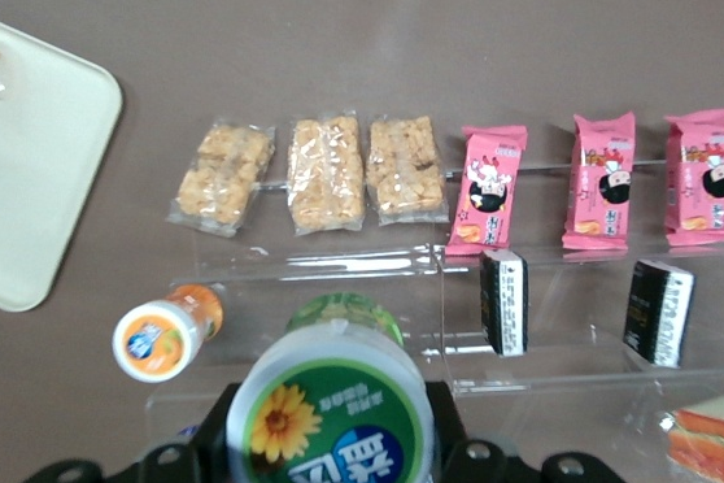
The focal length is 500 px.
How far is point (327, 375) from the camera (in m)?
0.126
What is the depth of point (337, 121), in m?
0.478
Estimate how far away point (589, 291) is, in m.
0.513
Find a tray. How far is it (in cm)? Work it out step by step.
Position in the image: (27, 147)
Opposite edges: (36, 39), (36, 304)
Apparent size = 304 - 39 = 265 px
True size ≈ 26.9 cm
Distance from the camera = focal length × true size / apparent size = 500 × 26.9 / 265 = 50.8 cm
